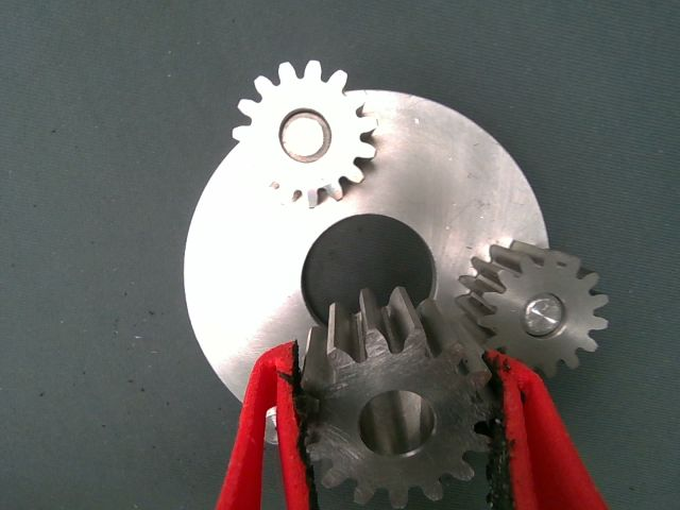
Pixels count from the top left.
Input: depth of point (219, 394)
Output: 17.1 cm
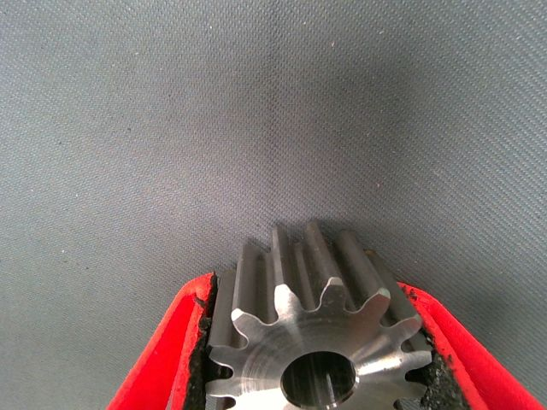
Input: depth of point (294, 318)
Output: 6.7 cm
